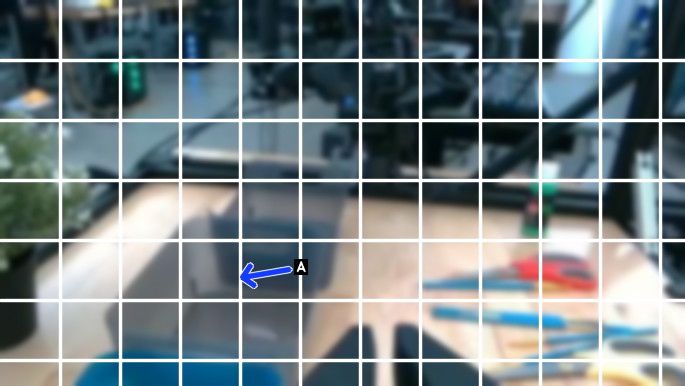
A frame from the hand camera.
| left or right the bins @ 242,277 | left |
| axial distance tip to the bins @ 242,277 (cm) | 40 |
